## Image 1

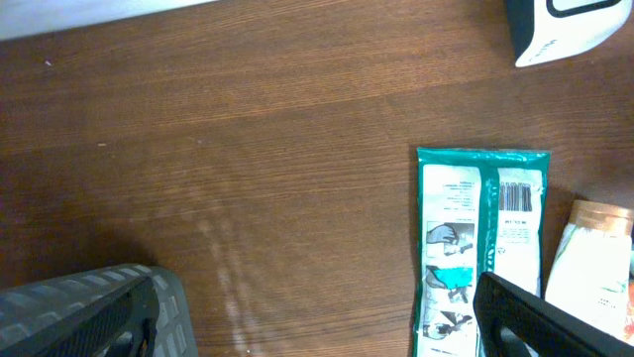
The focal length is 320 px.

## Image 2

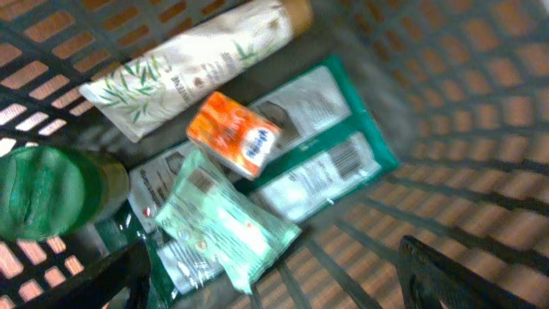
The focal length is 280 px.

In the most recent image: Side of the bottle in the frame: left.
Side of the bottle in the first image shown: right.
